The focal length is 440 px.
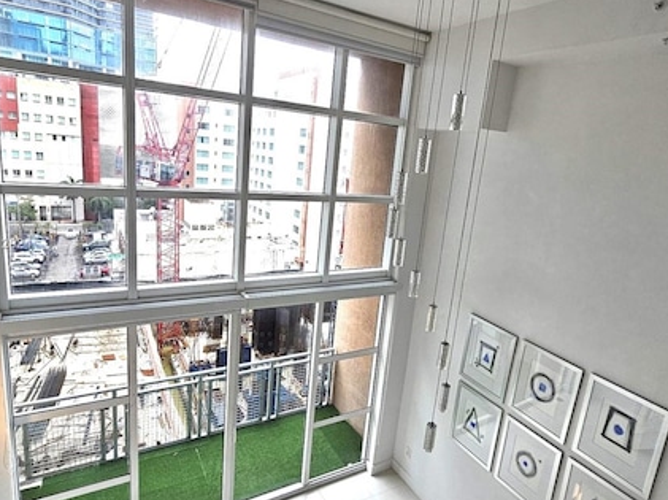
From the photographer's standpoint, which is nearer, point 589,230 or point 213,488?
point 589,230

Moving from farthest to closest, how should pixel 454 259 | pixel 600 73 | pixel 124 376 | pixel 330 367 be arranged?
1. pixel 330 367
2. pixel 454 259
3. pixel 124 376
4. pixel 600 73

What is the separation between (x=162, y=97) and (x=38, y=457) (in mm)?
3115

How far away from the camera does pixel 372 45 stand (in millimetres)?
4133

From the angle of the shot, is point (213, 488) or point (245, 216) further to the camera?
point (213, 488)

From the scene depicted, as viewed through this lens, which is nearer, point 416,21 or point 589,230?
point 589,230

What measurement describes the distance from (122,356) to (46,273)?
2.97 ft

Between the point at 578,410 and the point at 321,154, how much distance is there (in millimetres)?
3075

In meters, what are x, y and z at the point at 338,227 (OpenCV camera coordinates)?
(0.05, -0.24, 4.65)

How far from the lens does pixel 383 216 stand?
16.2 ft

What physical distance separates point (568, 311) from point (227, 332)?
2938 millimetres

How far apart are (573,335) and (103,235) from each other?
371 centimetres

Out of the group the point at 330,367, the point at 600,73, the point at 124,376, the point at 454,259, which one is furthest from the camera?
the point at 330,367

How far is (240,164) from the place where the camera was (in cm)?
376

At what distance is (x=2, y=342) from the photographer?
10.1ft

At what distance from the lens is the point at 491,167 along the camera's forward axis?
4.00 metres

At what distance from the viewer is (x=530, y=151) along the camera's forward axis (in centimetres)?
364

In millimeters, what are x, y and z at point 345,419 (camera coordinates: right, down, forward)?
(139, 2147, 5575)

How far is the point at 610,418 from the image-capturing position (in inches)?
123

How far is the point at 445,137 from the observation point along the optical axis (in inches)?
178

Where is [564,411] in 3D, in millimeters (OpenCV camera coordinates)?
(1792, 1259, 3420)

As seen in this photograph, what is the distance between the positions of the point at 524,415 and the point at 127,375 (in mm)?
3365

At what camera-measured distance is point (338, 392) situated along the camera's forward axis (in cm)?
572
